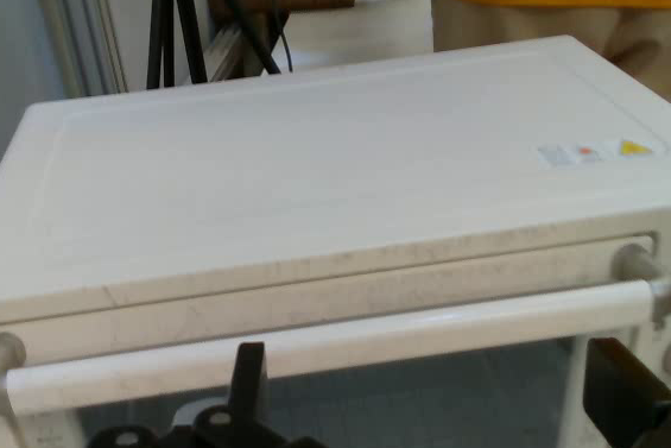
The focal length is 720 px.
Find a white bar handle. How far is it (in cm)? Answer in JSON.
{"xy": [102, 379], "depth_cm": 37.4}
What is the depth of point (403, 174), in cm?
48.1
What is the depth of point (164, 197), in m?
0.487
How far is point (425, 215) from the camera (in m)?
0.432
